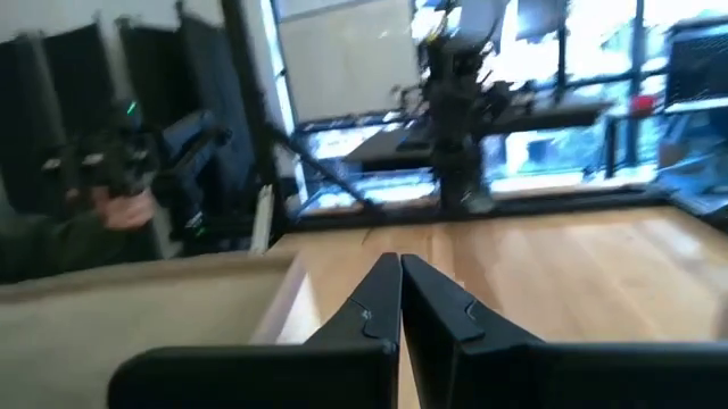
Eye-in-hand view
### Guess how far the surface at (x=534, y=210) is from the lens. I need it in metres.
about 0.670 metres

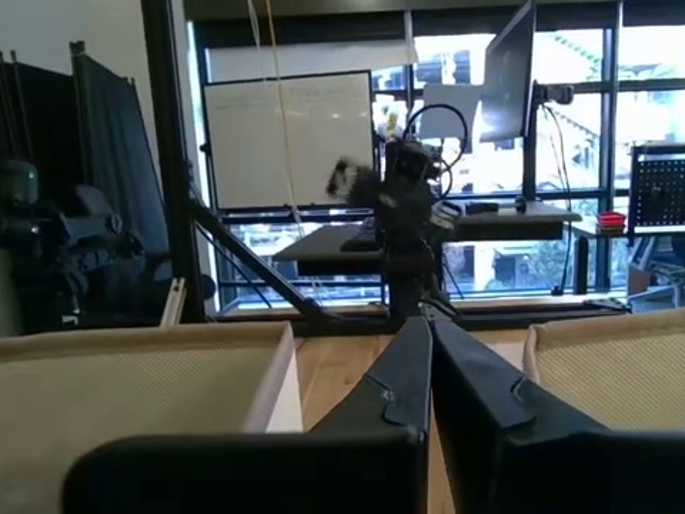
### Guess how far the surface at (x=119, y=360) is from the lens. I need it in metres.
about 0.225 metres

